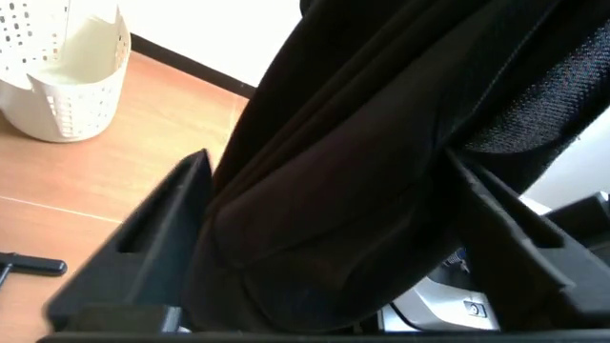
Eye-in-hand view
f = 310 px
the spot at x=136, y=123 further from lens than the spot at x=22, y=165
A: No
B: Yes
B
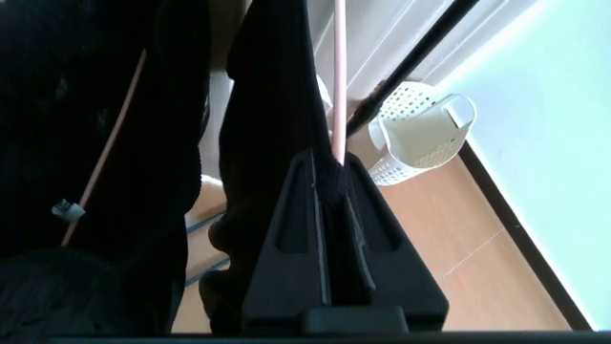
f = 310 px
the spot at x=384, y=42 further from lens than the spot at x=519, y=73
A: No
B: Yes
A
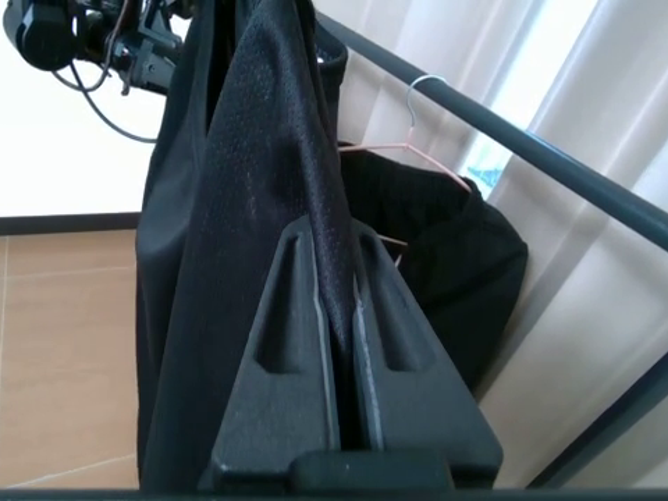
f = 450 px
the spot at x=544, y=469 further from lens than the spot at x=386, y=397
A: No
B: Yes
B
